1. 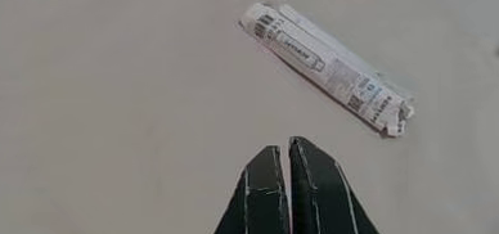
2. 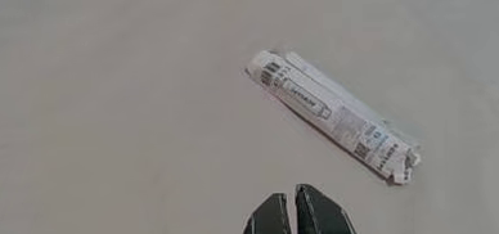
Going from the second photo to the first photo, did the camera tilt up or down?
Down.
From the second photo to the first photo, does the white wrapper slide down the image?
No.
